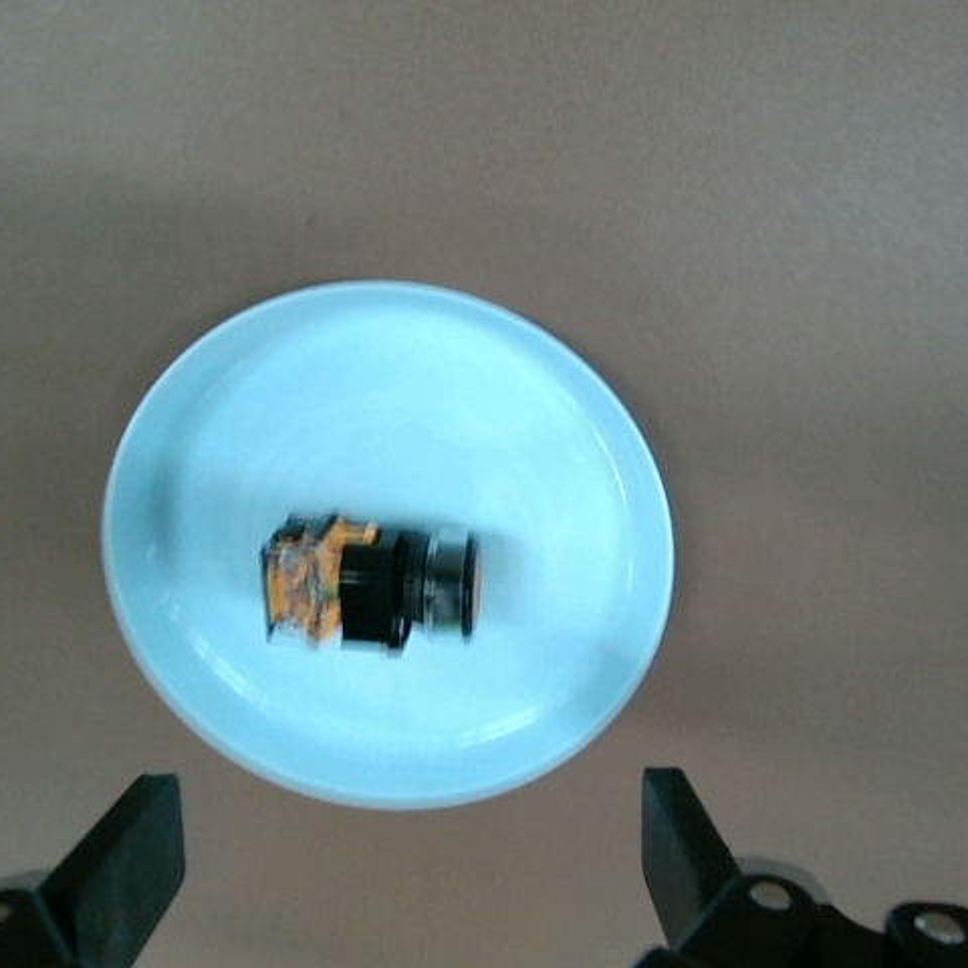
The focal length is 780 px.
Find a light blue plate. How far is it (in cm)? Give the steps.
Position in the image: (382, 402)
Endpoints: (103, 545), (672, 545)
Size in the image = 672 - 103 = 569 px
Real size ≈ 18.5 cm
Distance from the camera = focal length * real size / size in the image = 780 * 18.5 / 569 = 25.4 cm
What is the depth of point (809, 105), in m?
0.222
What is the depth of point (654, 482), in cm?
24.3
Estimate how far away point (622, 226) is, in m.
0.235
